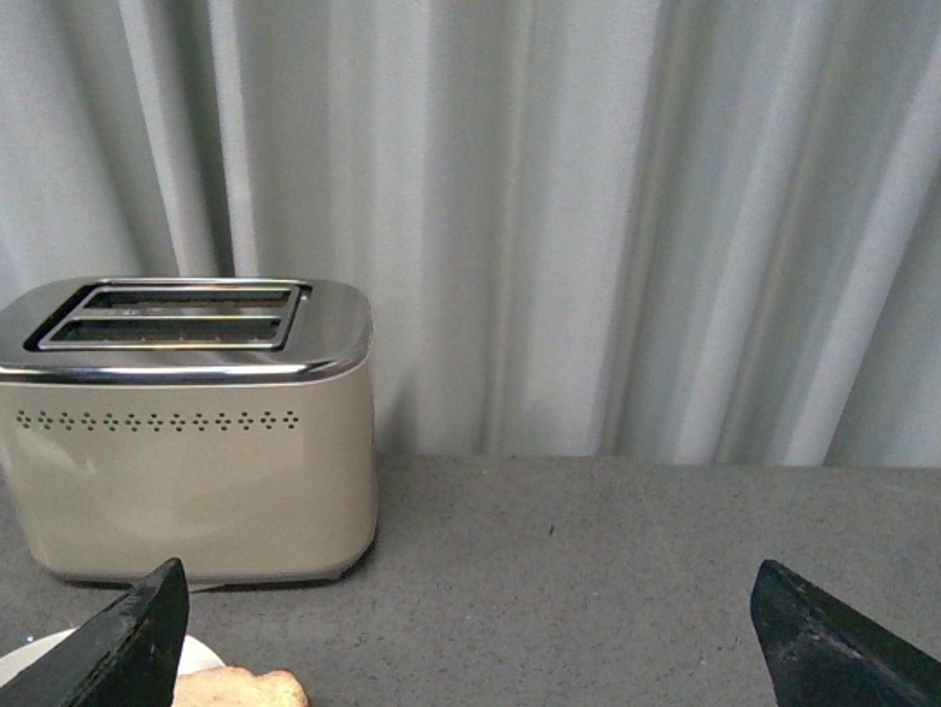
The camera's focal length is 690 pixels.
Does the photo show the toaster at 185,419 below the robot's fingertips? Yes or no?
no
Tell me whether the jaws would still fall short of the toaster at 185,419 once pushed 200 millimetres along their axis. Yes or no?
yes
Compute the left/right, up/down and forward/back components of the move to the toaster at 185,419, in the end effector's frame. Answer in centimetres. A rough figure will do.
left 14 centimetres / down 13 centimetres / forward 28 centimetres
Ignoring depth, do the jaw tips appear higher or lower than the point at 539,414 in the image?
lower
